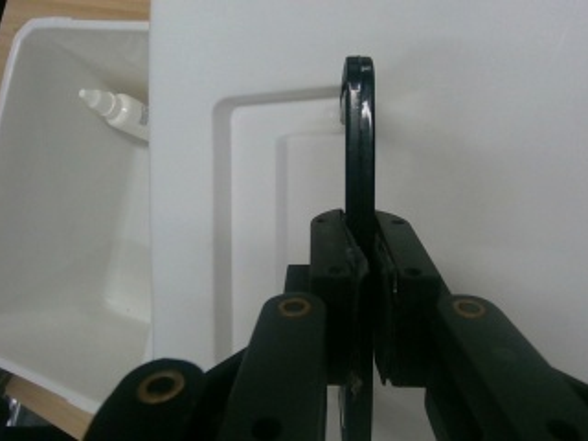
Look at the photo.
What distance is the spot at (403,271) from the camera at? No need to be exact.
3 inches

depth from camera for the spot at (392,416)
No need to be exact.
6 inches

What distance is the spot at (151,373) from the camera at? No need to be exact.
2 inches

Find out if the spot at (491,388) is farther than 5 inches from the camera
nope

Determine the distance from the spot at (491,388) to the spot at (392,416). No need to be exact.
4 inches

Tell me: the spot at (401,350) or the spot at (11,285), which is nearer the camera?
the spot at (401,350)

